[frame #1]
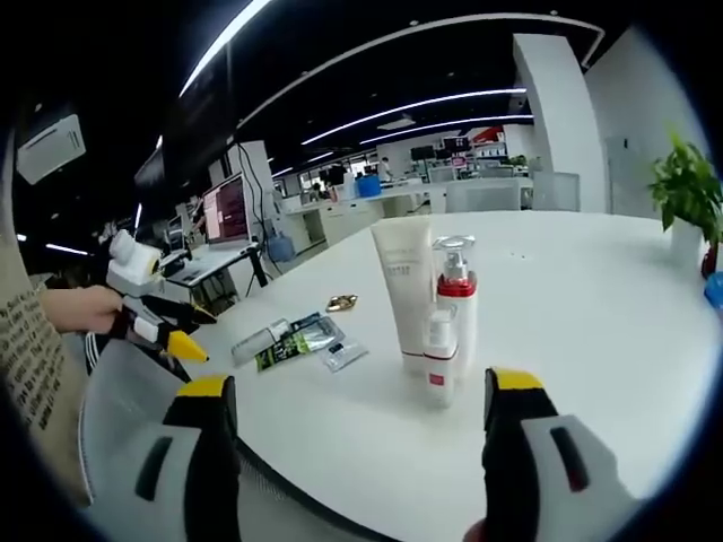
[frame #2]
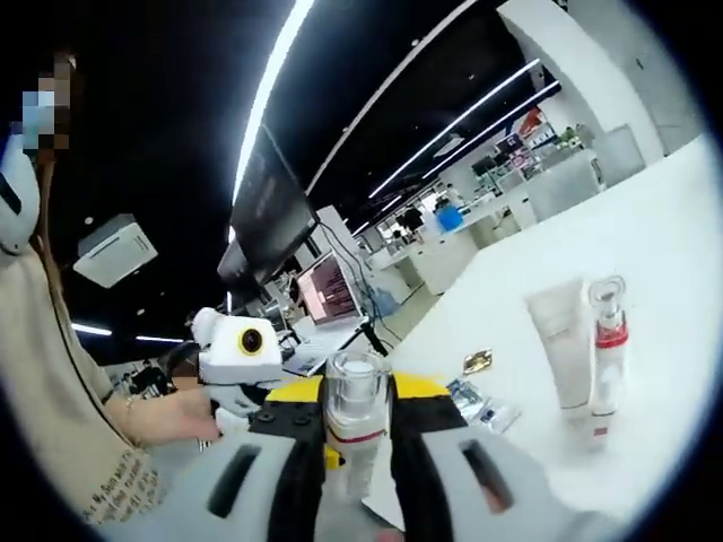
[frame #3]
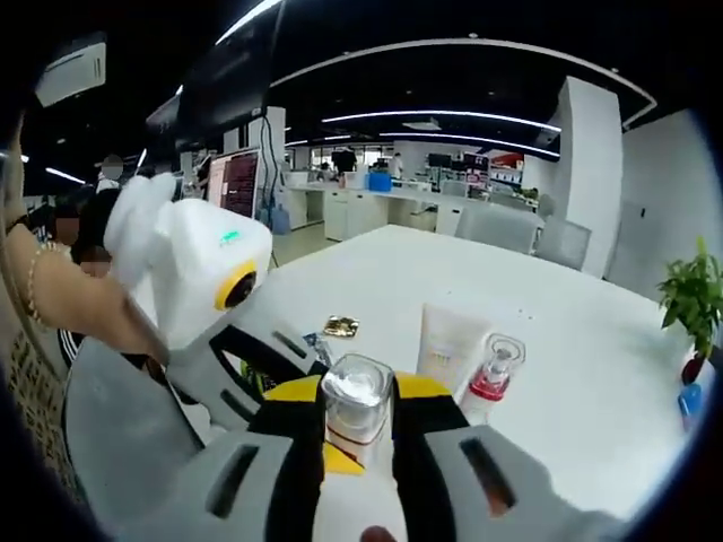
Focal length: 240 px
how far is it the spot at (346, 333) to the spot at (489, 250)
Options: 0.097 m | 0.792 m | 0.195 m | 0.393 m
0.792 m
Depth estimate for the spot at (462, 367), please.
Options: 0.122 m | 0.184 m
0.184 m
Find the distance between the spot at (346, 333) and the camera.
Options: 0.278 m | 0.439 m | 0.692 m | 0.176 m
0.439 m
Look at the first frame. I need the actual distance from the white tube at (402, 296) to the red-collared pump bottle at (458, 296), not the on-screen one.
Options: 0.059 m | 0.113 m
0.059 m
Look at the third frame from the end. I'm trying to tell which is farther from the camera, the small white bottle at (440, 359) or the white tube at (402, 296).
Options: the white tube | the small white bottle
the white tube
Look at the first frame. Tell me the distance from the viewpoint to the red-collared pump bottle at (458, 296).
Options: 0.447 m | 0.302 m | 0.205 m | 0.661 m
0.205 m
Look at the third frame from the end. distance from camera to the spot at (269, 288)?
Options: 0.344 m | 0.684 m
0.684 m
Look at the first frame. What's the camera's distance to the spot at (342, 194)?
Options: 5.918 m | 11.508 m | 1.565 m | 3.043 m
3.043 m
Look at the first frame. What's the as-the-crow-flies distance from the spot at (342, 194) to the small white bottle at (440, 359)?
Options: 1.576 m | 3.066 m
3.066 m
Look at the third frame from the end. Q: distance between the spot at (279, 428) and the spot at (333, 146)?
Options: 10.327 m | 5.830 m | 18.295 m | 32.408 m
5.830 m
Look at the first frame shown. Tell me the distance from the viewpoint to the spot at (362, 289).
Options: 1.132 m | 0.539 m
0.539 m
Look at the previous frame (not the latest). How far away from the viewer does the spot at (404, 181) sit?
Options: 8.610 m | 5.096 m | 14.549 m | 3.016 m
5.096 m
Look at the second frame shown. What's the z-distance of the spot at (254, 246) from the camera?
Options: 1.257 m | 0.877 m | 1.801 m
0.877 m
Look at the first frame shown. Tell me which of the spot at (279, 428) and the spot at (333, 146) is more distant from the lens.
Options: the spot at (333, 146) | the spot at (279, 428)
the spot at (333, 146)
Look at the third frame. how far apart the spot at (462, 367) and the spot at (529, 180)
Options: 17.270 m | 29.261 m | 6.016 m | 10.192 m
6.016 m
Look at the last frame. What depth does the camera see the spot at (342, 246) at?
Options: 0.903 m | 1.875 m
0.903 m
